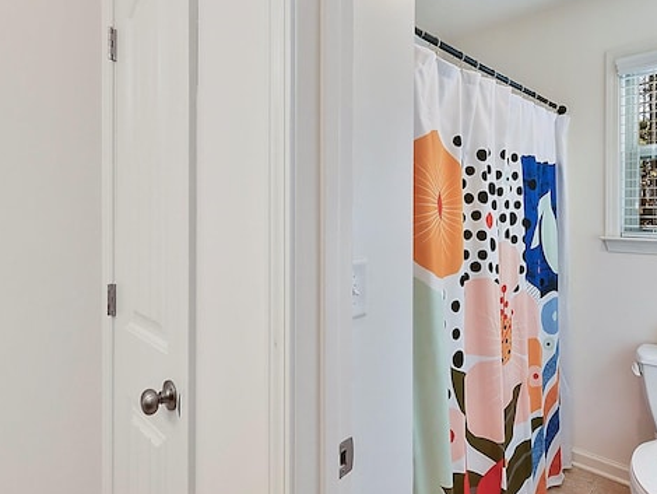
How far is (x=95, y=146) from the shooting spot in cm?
124

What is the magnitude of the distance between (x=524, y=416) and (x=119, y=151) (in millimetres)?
1736

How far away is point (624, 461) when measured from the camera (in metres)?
2.05

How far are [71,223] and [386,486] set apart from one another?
1025 mm

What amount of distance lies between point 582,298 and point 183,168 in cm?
210

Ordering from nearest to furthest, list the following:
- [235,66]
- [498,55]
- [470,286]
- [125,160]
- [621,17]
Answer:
[235,66], [125,160], [470,286], [621,17], [498,55]

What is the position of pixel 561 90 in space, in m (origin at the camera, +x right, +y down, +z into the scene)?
(1.22, -0.82, 2.13)

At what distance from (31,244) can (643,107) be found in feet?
8.07

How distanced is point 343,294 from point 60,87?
1.02m

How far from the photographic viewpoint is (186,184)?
2.57ft

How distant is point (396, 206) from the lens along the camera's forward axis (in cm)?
88

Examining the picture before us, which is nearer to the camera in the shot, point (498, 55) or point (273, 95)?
point (273, 95)

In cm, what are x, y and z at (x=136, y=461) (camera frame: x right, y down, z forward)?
(-45, 50, 111)

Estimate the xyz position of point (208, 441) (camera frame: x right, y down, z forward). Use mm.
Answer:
(-194, 317, 756)

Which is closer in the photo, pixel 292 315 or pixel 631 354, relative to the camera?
pixel 292 315

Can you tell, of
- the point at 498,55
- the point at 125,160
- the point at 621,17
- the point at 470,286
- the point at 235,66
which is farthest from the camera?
the point at 498,55

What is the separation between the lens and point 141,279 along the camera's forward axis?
3.43ft

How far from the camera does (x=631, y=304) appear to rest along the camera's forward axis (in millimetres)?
1980

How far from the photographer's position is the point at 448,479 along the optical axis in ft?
4.12

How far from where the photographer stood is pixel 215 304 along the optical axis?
72cm

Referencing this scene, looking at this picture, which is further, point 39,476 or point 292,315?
point 39,476

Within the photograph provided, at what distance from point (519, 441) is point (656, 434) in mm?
694

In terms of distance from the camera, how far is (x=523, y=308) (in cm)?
176
